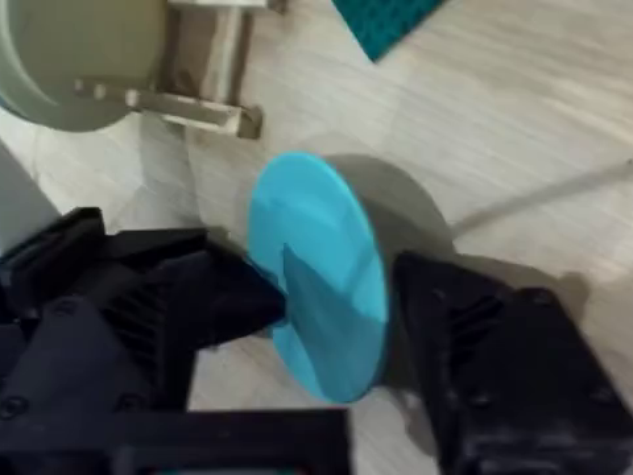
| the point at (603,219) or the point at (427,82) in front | The point at (603,219). |
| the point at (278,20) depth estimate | 10.1 inches. |
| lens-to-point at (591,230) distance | 7.1 inches. |
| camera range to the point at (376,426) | 9.2 inches. |
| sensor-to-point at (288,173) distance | 8.7 inches. |
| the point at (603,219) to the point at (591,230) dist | 0.2 inches. |
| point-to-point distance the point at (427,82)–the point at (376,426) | 6.4 inches. |
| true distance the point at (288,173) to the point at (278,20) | 3.7 inches. |
